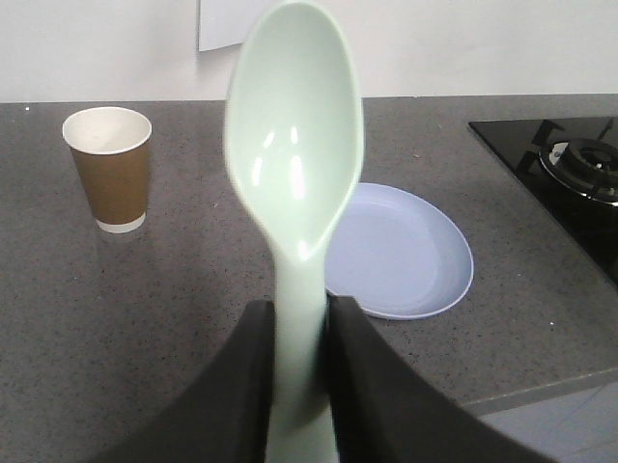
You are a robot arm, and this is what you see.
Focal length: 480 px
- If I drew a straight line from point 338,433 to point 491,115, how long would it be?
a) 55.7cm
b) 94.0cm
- b
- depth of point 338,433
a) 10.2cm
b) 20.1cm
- a
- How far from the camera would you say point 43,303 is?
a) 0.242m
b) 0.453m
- b
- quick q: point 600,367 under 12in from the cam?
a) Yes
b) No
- b
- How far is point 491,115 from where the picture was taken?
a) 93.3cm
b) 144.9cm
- a
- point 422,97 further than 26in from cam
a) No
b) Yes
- b
